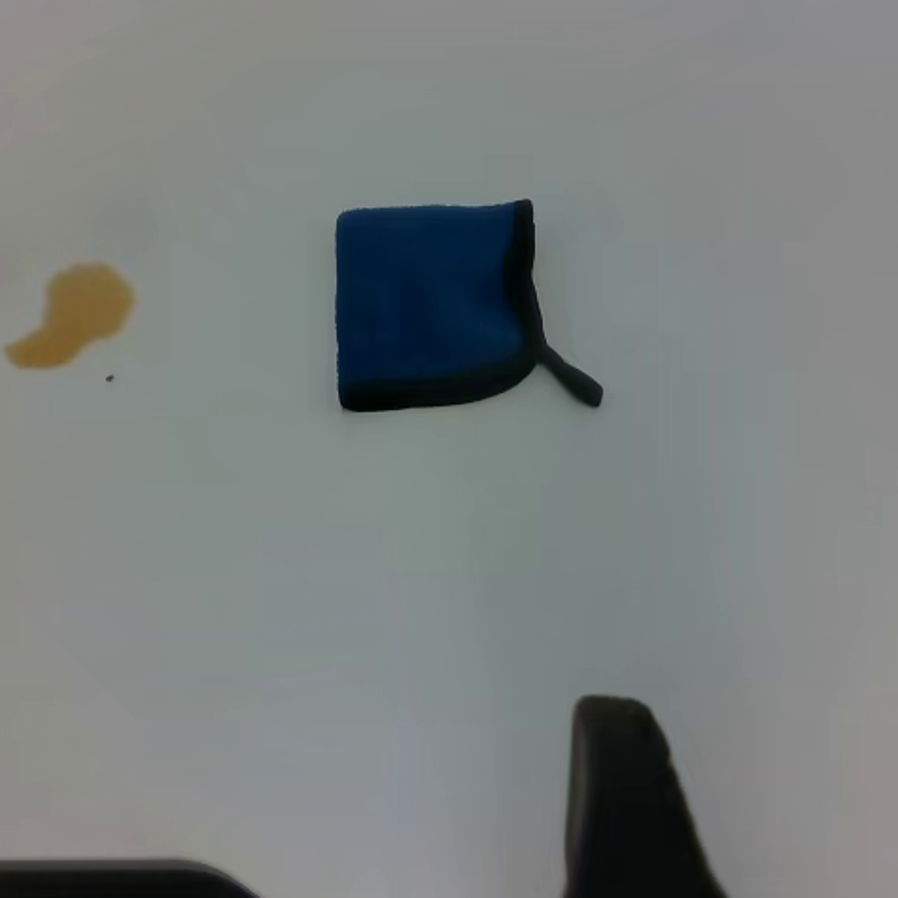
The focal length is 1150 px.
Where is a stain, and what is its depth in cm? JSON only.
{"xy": [89, 297], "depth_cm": 62.5}
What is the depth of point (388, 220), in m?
0.63
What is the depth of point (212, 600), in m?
0.53
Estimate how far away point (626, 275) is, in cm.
61.0
